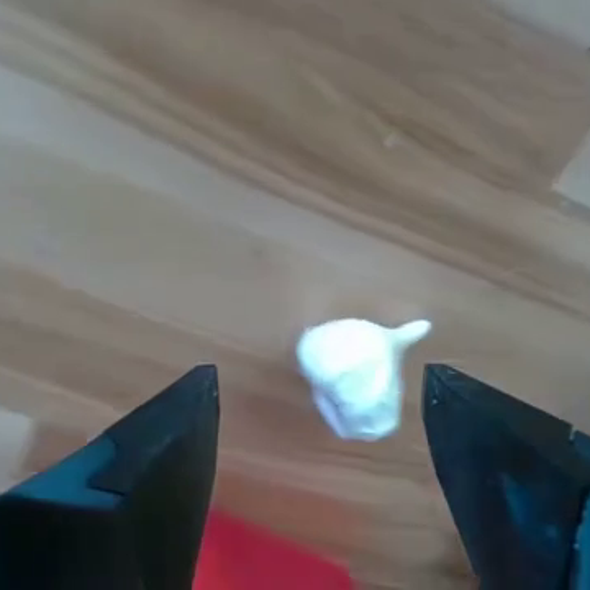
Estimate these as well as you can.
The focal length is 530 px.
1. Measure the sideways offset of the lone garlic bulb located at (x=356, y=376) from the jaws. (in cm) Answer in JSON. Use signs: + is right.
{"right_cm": 1.2}
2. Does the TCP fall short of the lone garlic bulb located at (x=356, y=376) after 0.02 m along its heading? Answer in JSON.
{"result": true}
